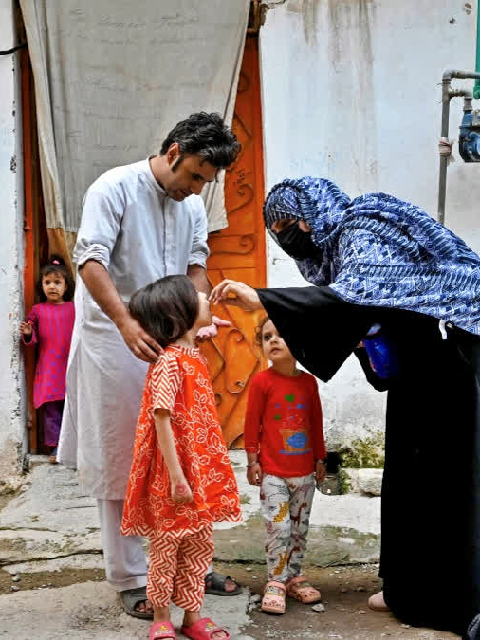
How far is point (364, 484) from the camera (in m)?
4.543
